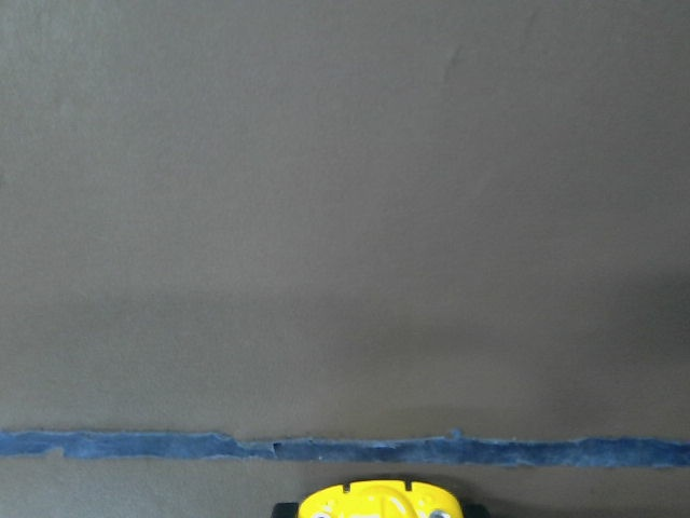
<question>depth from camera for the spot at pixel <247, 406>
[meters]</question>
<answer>Roughly 0.151 m from the viewpoint.</answer>
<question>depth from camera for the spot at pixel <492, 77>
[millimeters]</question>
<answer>About 127 mm from the camera.</answer>
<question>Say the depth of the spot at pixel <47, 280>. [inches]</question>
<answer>Depth: 5.7 in.</answer>
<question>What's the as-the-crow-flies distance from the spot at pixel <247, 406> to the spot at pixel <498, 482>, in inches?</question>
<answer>Looks like 3.1 in.</answer>
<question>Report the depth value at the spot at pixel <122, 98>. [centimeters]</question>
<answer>That's 13.3 cm.</answer>
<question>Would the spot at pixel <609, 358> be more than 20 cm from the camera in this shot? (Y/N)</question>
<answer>N</answer>
